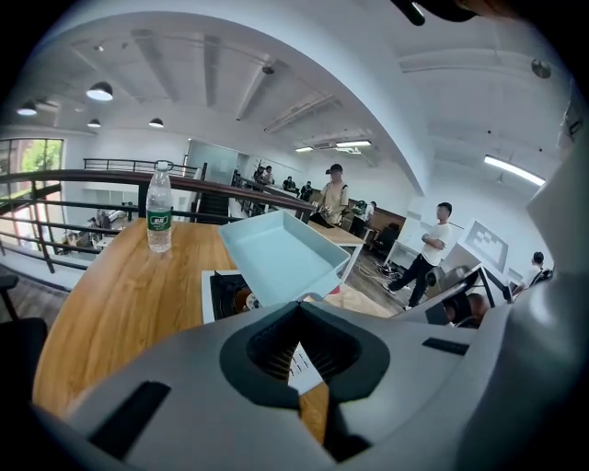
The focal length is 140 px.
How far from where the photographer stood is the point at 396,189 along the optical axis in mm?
3600

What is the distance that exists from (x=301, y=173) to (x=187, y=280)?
648.7 centimetres

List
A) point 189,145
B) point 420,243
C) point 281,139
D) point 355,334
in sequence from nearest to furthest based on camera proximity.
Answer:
point 355,334 < point 420,243 < point 189,145 < point 281,139

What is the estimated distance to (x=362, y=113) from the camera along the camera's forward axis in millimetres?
1121

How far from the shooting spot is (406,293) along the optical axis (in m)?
2.198

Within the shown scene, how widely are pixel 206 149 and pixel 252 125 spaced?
81.34 inches

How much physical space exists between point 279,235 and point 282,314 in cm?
23.3

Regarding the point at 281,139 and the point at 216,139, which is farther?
the point at 281,139

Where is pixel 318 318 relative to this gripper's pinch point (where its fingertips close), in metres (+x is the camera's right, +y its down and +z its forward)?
(0.005, -0.003, -0.034)

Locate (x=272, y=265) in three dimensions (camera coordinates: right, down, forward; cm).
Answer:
(-4.2, 5.4, 24.1)

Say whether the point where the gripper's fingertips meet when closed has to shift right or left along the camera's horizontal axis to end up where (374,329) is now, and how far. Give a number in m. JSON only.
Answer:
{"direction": "right", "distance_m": 0.030}

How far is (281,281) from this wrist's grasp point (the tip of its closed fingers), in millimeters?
113

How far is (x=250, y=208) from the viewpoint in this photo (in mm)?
3241

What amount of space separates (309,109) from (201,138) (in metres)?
4.094

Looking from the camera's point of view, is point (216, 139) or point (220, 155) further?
point (220, 155)

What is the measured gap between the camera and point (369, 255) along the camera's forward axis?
3778 millimetres

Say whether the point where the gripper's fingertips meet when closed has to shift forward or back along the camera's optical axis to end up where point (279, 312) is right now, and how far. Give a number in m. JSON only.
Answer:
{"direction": "back", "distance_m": 0.027}

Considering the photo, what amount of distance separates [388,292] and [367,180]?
3.773 m

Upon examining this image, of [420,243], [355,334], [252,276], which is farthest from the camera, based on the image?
[420,243]

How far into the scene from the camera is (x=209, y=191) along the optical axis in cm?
78.2

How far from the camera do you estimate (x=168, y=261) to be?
38.5 cm

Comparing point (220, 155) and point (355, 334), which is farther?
point (220, 155)

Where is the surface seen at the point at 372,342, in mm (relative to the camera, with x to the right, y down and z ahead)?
(33, 47, 47)

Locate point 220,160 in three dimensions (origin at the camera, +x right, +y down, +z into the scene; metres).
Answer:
(-3.132, -3.076, 4.906)

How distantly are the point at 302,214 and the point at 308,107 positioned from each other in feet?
11.413

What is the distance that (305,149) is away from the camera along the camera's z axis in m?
5.207

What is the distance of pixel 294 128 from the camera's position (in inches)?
174.65
